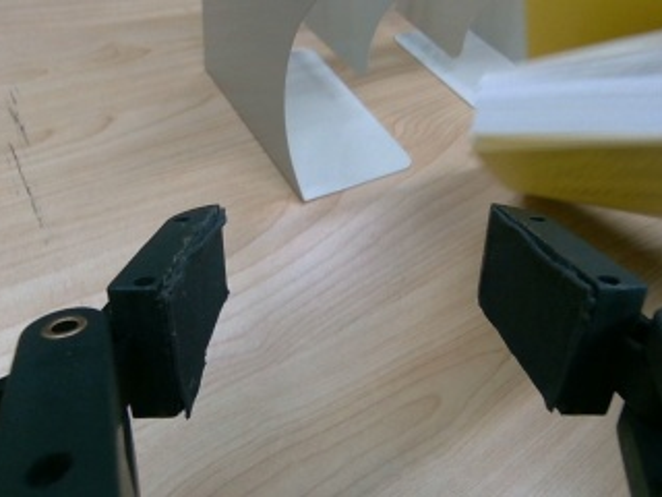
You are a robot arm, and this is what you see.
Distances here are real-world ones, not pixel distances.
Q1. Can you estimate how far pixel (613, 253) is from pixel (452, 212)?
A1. about 103 millimeters

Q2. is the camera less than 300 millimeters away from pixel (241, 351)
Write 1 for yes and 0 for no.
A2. 1

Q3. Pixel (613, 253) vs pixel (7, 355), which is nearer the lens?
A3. pixel (7, 355)

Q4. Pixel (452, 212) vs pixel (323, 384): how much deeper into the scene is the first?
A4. about 76 millimeters

